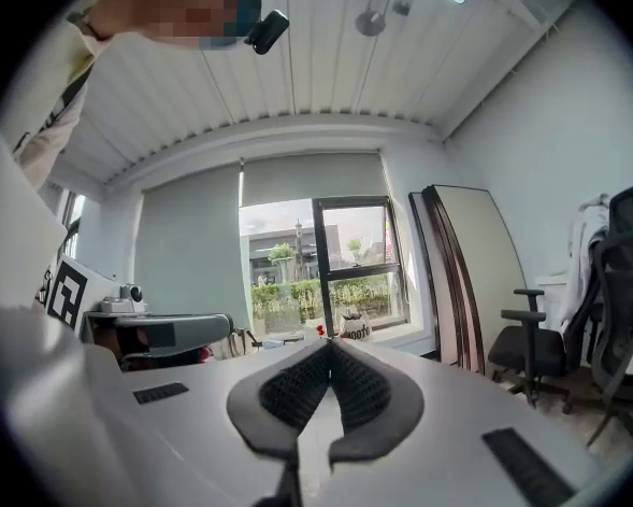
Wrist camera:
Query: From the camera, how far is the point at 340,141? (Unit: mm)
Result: 1845 mm
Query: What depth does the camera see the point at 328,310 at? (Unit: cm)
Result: 172.7 cm
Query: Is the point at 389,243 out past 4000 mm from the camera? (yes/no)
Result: No
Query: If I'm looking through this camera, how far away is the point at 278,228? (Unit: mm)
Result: 1890 mm
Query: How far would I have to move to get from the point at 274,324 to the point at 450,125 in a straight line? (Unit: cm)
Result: 359.8 cm
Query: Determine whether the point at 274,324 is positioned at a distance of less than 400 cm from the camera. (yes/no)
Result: Yes
